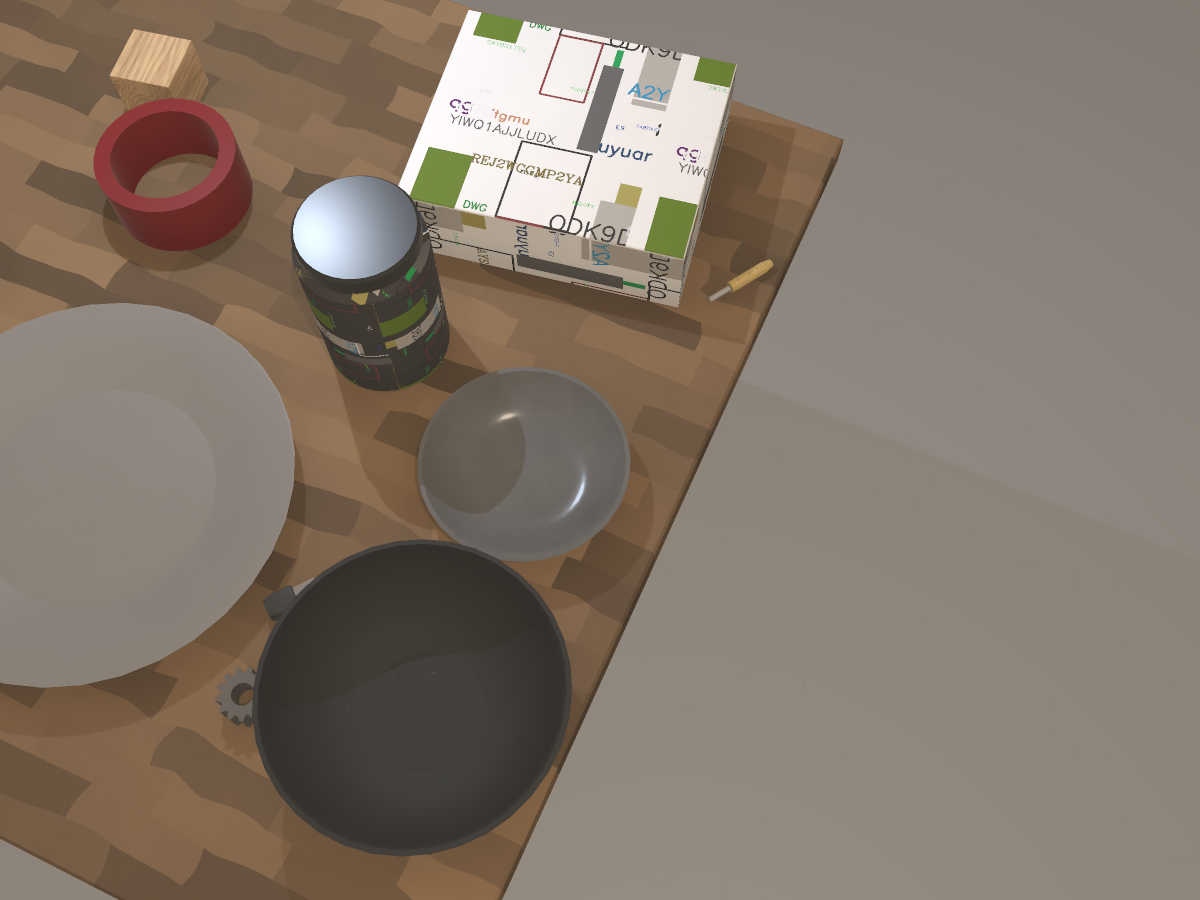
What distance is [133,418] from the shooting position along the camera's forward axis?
2.687ft

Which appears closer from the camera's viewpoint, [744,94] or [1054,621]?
[1054,621]

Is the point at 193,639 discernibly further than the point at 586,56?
No

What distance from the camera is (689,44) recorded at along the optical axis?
2.025m

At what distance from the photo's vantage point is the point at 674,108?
2.809 ft

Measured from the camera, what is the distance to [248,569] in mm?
756

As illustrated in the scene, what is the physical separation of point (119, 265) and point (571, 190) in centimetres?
33.3

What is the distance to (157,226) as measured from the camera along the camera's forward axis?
851 mm

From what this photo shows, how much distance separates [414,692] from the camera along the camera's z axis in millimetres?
743

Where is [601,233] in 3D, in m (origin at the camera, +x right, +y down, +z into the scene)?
(0.001, -0.145, 0.812)

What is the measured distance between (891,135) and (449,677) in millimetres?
1476

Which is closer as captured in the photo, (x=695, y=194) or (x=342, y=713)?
(x=342, y=713)

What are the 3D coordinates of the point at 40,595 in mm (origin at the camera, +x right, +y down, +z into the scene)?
(-354, 92, 767)

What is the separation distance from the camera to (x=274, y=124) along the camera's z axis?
0.927 m

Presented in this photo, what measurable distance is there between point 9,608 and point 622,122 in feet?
1.691

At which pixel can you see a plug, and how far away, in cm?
(744,279), 86.3 cm

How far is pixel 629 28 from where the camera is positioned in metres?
2.039

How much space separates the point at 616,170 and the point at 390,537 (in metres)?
0.293
